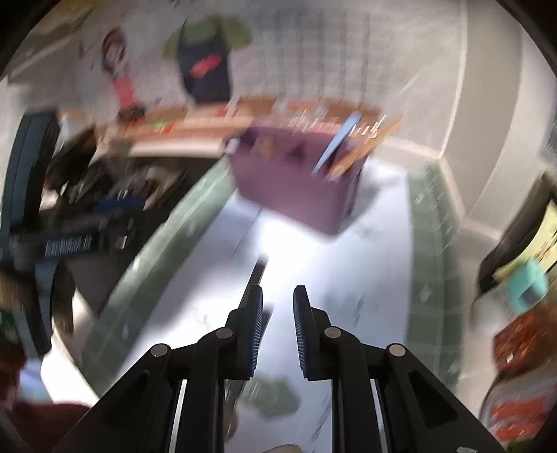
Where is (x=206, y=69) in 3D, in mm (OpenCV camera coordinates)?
(-168, -396, 370)

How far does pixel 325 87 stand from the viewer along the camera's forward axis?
33.3 centimetres

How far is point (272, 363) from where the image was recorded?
192 millimetres

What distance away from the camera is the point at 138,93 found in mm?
466

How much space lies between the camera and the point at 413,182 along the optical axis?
0.358 m

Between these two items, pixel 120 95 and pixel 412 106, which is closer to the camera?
pixel 412 106

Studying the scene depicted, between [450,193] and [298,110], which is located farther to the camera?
[298,110]

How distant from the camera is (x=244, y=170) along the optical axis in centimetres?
28.3

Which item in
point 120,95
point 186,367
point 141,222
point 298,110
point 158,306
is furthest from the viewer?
point 120,95

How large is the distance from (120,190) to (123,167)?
9.88 inches

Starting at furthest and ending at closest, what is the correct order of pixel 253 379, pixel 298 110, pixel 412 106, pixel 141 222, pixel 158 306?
pixel 298 110 → pixel 412 106 → pixel 158 306 → pixel 253 379 → pixel 141 222

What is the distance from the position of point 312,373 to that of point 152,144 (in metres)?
0.782

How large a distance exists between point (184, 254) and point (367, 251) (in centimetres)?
25.7

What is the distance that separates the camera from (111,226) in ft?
0.366

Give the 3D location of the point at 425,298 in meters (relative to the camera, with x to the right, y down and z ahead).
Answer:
(0.186, 0.077, 0.215)

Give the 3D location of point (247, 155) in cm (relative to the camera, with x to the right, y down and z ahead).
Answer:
(-3.8, -10.3, 25.6)

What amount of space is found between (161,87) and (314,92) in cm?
44.3

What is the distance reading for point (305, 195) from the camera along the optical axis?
0.251 metres

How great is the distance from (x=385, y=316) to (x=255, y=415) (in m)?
0.177

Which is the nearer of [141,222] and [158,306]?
[141,222]

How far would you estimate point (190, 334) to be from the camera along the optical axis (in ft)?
0.708

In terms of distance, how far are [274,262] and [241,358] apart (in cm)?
20.5

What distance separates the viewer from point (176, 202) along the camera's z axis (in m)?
0.360
